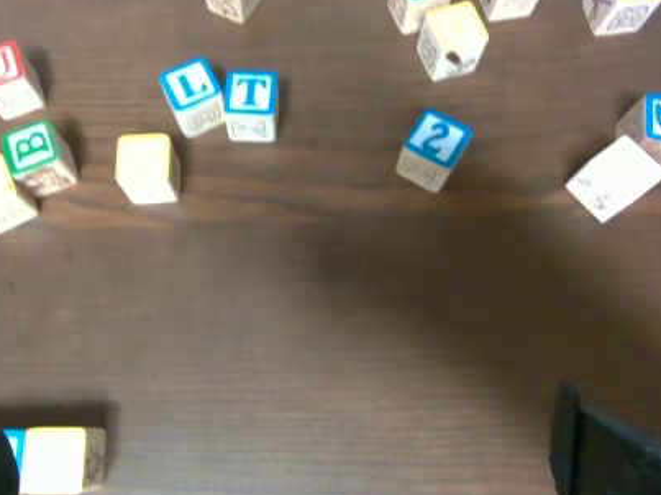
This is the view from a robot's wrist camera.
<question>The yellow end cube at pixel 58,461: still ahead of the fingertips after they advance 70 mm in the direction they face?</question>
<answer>Yep</answer>
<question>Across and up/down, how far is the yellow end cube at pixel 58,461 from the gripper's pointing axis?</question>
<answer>104 mm to the left and 116 mm down</answer>
